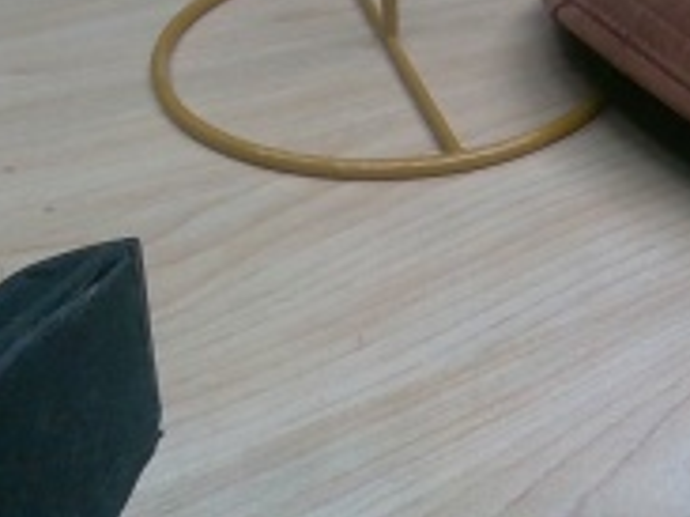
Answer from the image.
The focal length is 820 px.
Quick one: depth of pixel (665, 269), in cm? 19.3 cm
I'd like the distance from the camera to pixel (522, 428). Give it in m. 0.163 m
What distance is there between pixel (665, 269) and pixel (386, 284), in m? 0.069 m
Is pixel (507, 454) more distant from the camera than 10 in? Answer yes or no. no
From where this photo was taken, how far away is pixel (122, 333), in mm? 88 mm
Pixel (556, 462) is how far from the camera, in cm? 15.6 cm
